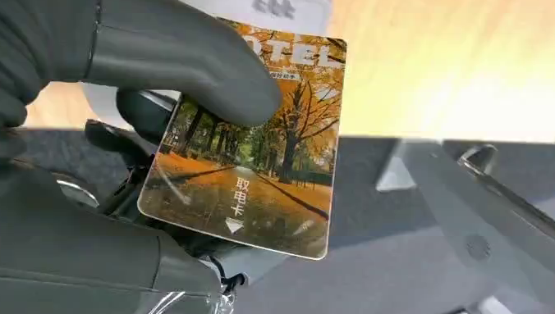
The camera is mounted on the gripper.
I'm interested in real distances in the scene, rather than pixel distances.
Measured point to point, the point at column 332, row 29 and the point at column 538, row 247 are 128.9cm apart.
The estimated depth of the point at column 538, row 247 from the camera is 116.6cm.
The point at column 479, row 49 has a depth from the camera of 31.9cm.
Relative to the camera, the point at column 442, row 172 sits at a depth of 145.3cm.
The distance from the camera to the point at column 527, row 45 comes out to 34.6cm.
